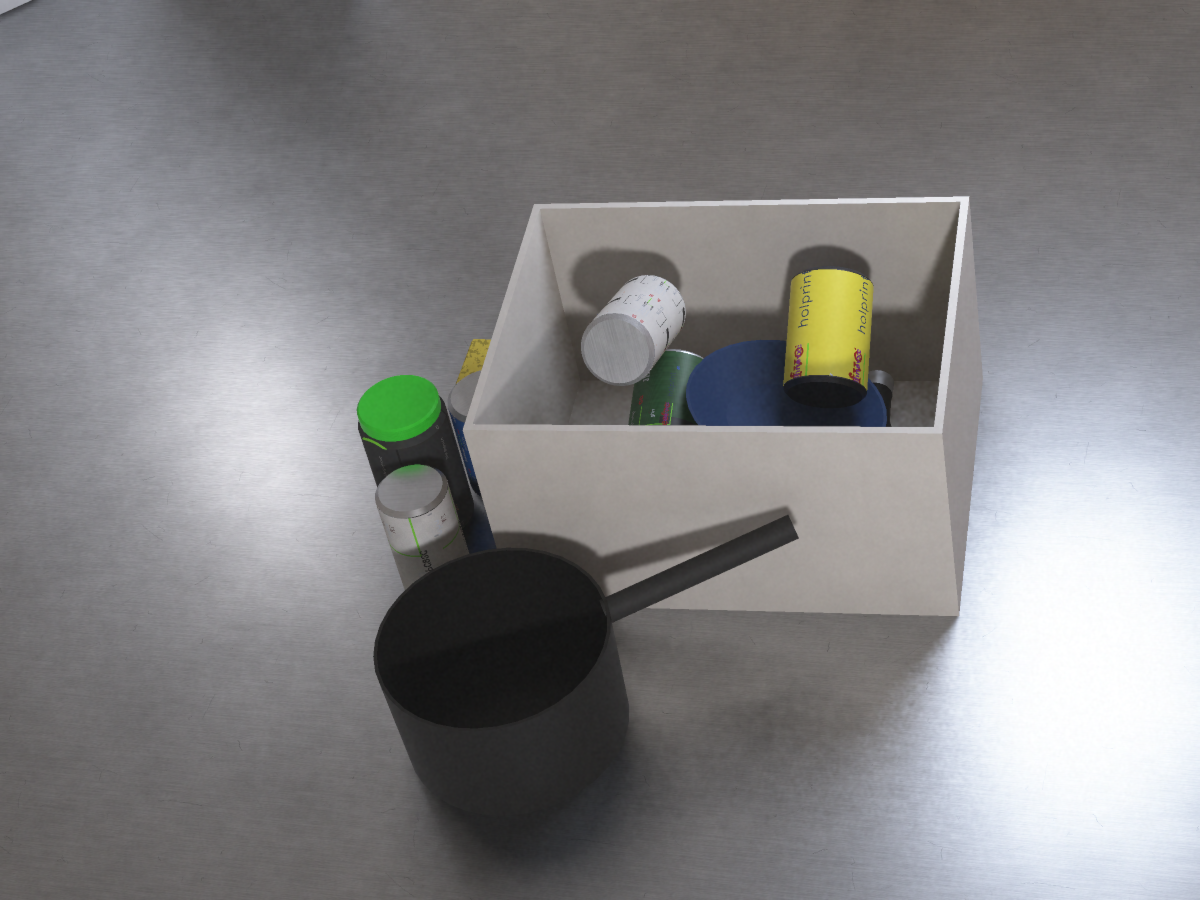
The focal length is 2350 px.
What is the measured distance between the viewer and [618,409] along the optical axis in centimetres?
227.8

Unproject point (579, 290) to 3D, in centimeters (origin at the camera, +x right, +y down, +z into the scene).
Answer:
(-1.9, -15.2, 223.3)

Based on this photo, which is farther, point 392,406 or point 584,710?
point 392,406

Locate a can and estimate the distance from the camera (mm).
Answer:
[633, 330], 2011 mm

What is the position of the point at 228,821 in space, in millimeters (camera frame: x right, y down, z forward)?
(-316, 316, 1995)

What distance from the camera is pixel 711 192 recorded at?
2502 mm

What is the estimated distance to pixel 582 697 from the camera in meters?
1.89

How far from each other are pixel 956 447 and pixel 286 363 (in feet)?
2.50

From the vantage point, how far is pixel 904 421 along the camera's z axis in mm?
2200

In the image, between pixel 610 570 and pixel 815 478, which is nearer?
pixel 815 478

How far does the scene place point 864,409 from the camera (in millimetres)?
2097

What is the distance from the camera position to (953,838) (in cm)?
185.9

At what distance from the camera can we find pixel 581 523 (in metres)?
2.03

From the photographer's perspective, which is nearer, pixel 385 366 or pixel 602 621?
pixel 602 621

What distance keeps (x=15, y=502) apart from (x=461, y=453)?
0.47m

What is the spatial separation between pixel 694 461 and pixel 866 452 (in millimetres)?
145

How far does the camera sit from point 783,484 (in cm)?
194.6

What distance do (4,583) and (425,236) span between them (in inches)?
23.37
